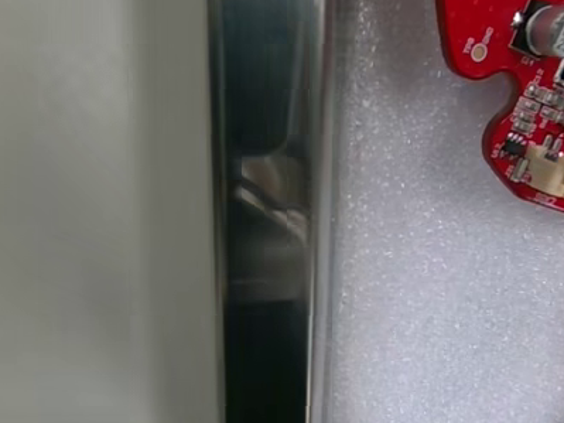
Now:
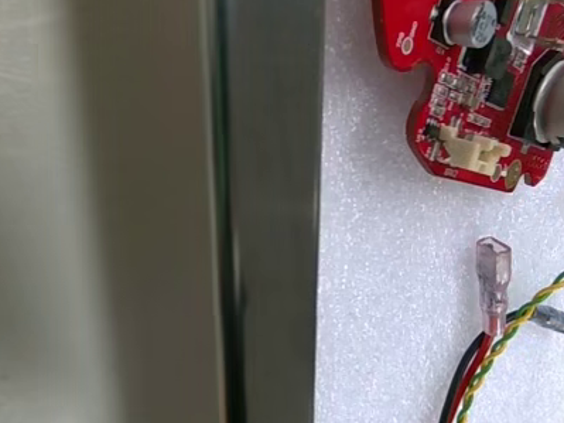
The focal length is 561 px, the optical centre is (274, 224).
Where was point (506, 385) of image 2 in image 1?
out of view
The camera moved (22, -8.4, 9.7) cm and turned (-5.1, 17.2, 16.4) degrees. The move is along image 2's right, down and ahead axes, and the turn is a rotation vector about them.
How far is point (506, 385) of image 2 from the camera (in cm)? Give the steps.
Match in image 1: out of view, so can't triangulate
Depth by eye ≈ 20.8 cm
